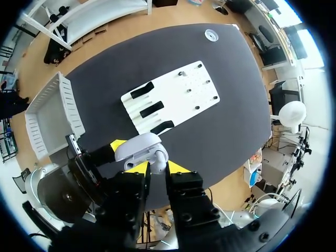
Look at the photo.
Figure out whether pixel (152, 115) or pixel (171, 169) is nearer the camera.
=> pixel (171, 169)
Camera-wise, pixel (136, 166) or pixel (136, 100), which is closer?
=> pixel (136, 166)
Camera distance of pixel (153, 42) in centimeters? Number only.
=> 30.8
Pixel (171, 169) from pixel (136, 100), distance in centimeters? Number only.
=> 25.9
Estimate the distance between the camera and pixel (174, 94). (Unit: centimeters) Number only.
=> 33.1
